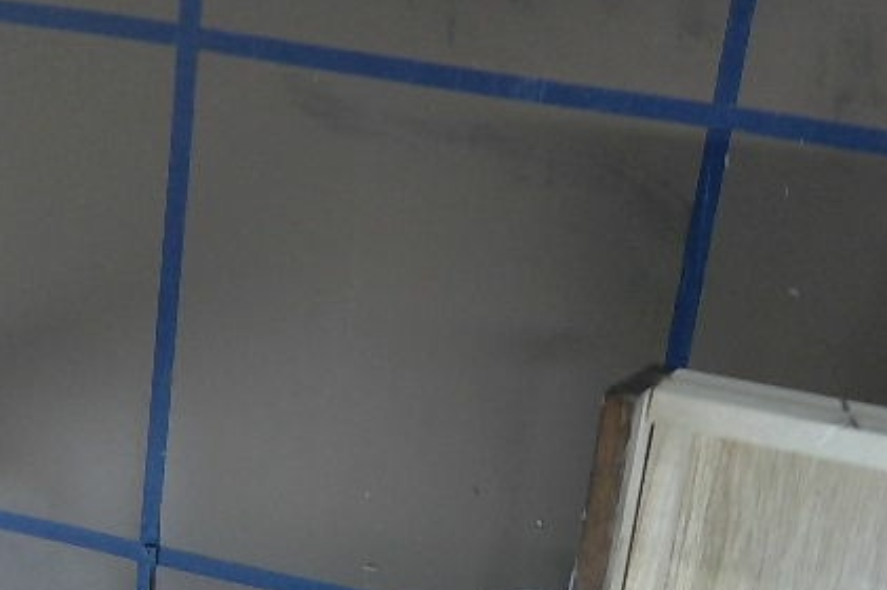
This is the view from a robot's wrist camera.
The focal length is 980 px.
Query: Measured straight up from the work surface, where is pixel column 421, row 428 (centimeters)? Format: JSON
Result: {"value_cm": 0.0}
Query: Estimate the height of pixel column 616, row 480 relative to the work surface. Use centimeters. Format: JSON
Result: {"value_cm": 18.1}
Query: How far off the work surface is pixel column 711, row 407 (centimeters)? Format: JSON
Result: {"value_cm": 16.2}
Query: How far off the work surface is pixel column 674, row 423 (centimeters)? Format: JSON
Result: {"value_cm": 16.2}
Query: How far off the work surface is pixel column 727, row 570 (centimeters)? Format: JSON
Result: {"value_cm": 11.7}
